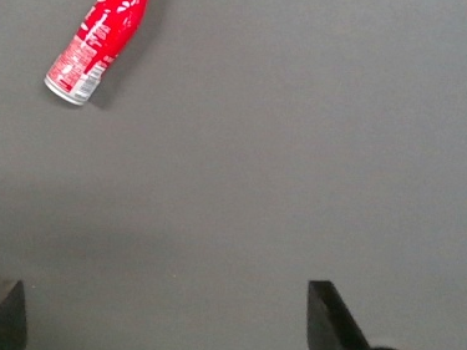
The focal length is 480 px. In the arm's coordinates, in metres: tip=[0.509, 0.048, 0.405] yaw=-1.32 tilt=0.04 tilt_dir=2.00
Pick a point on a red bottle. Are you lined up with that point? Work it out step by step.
Red bottle: at (112, 21)
Where the gripper would land: (198, 122)
Offset right in the picture ~ -0.087 m
Offset up in the picture ~ 0.114 m
Picture right, in the arm's axes = (cos(yaw), sin(yaw)) = (cos(-1.32), sin(-1.32)) = (0.248, -0.969)
Picture up, in the arm's axes = (-sin(yaw), cos(yaw)) = (0.969, 0.248)
Move = offset right * picture right + offset up * picture up = -0.087 * (0.248, -0.969) + 0.114 * (0.969, 0.248) = (0.089, 0.113) m
Goal = tip + move = (0.509, 0.048) + (0.089, 0.113) = (0.598, 0.161) m
Length of the move = sqrt(0.089**2 + 0.113**2) = 0.144 m
Lined up (within 0.02 m)? 0.144 >= 0.02, so no
